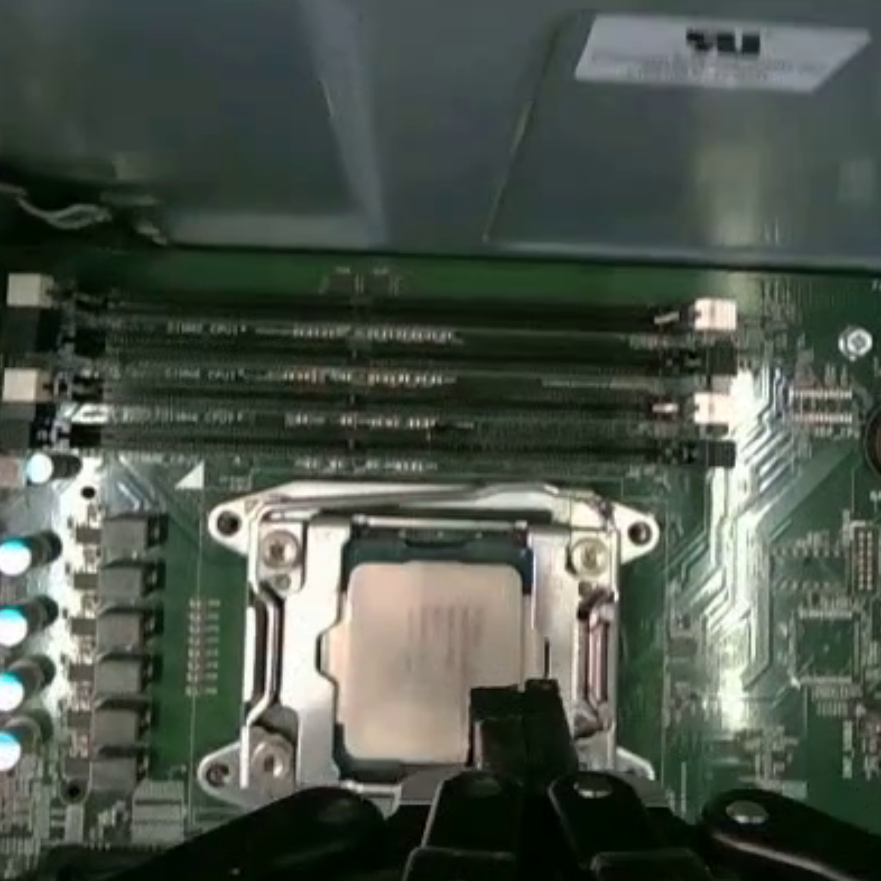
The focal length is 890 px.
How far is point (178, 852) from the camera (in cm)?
9.5
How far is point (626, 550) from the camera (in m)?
0.21
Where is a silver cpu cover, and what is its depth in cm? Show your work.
Position in the image: (404, 597)
Edges: (247, 642), (614, 647)
Size in the image = sqrt((614 - 247)**2 + (647 - 642)**2) = 367 px
Physical size ~ 8.2 cm
Distance = focal length * physical size / size in the image = 890 * 8.2 / 367 = 19.9 cm
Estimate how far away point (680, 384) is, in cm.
20.2
